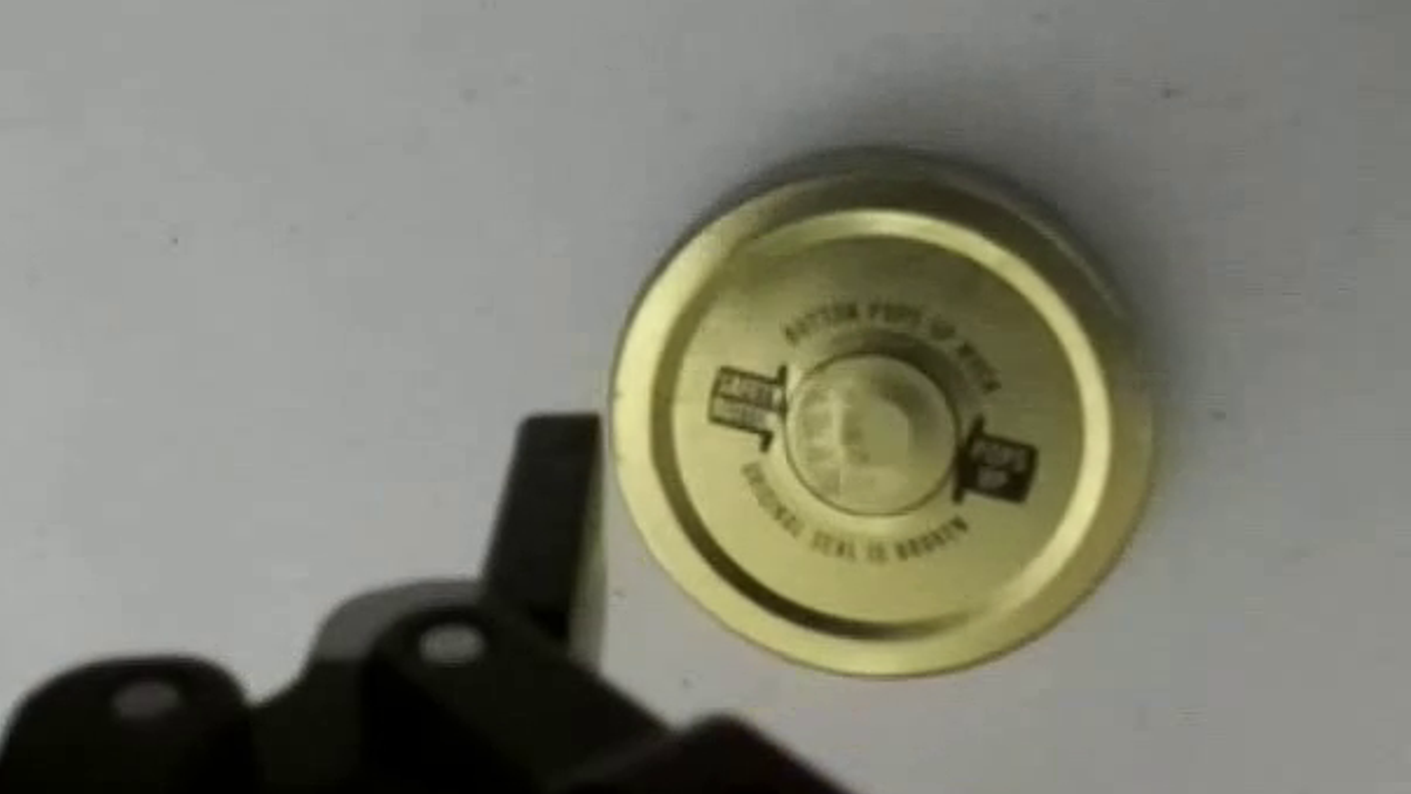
### check: width of the lid @ x=880, y=596 < 3cm? True or false?
false

